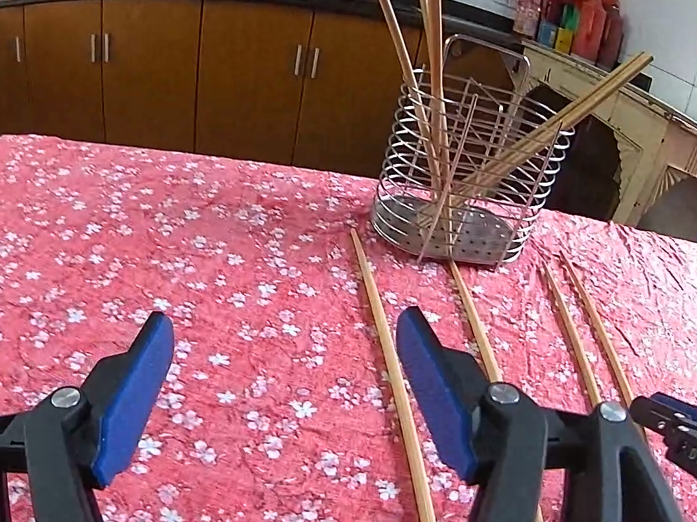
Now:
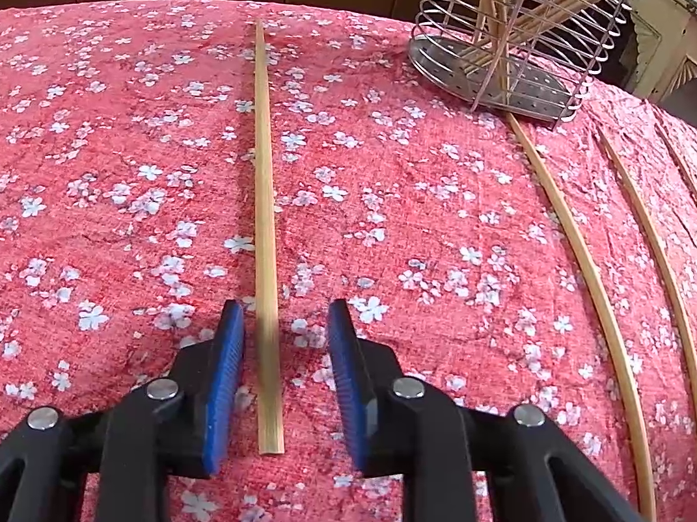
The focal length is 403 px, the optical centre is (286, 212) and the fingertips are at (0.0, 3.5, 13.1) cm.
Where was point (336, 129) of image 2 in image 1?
[300, 281]
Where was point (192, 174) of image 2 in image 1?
[192, 309]
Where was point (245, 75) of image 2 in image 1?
[237, 233]
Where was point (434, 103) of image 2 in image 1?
[386, 257]
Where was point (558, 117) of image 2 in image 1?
[499, 261]
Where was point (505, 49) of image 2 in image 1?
[446, 209]
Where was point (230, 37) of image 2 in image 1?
[230, 197]
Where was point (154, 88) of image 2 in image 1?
[169, 237]
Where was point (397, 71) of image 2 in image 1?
[361, 229]
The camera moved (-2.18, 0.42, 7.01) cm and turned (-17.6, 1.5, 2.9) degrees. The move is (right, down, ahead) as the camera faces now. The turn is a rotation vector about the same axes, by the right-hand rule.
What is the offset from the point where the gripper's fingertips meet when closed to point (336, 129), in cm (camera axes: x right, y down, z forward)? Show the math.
Match in image 1: (300, 281)
Lens distortion: small
Without the rotation = (300, 281) rotated by (17.6, -1.5, -2.9) degrees = (290, 156)
Shift in x = 290 - 336 = -46 px
Pixels from centre = 290 - 286 = 4 px
Depth = (focal length · move right - pixels from centre · move ahead) / shift = (403 · (-2.18) - 4 · 7.01) / (-46) = (-878.54 - 28.04) / (-46) = -906.58 / (-46) = 19.7 cm
Right of the camera ≈ 2.5 cm
Down from the camera ≈ -4.2 cm
Offset = (right, down, depth) - fingertips = (2.5, -4.2, 19.7) - (0.0, 3.5, 13.1) = (2.5, -7.7, 6.6) cm
Between the fingers? no
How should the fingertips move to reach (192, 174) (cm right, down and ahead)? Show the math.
Match in image 1: (192, 309)
Lens distortion: too large to triangulate
Depth ≈ 16.4 cm
Right of the camera = (x - centre x) · depth / focal length = (192 - 286) · 16.4 / 403 = -3.8 cm
Down from the camera = (y - centre y) · depth / focal length = (174 - 212) · 16.4 / 403 = -1.5 cm
Offset = (right, down, depth) - fingertips = (-3.8, -1.5, 16.4) - (0.0, 3.5, 13.1) = (-3.8, -5.0, 3.3) cm
Between the fingers? no
